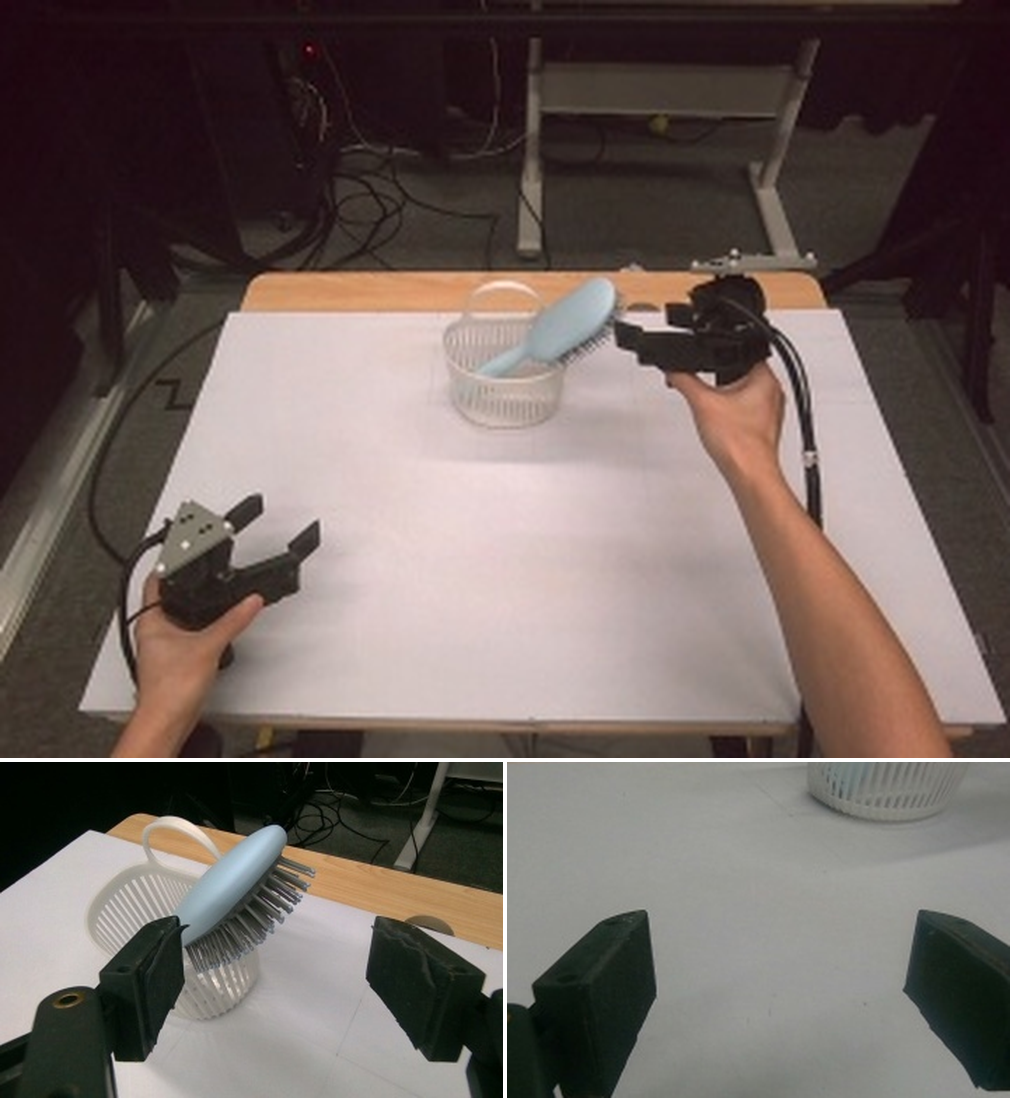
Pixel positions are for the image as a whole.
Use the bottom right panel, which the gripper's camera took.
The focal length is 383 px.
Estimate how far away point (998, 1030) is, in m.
0.077
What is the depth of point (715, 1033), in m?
0.147
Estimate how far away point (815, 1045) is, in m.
0.148
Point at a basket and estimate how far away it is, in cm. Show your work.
Position in the image: (887, 785)
Edge pixels: (808, 785), (957, 785)
Apparent size = 957 - 808 = 149 px
Real size: about 11.4 cm
Distance = focal length * real size / apparent size = 383 * 11.4 / 149 = 29.3 cm
